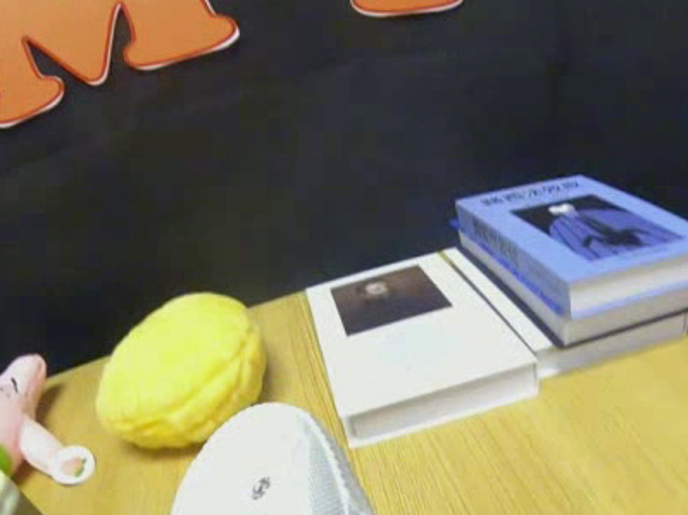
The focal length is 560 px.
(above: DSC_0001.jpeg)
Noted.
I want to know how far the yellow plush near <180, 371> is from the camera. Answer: approx. 42.8 centimetres
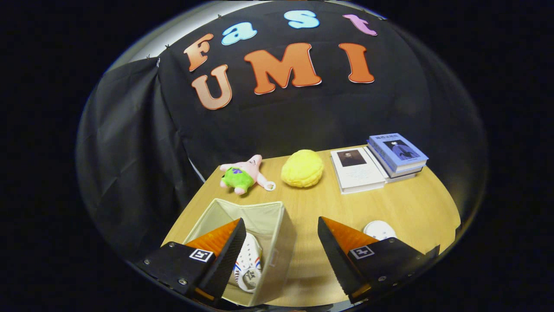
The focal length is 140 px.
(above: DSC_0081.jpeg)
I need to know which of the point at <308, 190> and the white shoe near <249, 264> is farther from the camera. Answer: the point at <308, 190>
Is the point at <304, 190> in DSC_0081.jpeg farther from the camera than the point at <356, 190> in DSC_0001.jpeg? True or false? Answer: false
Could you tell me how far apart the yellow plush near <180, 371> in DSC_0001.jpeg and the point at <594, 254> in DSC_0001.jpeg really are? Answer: approx. 35.2 centimetres
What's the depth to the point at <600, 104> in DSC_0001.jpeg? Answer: approx. 79.4 centimetres
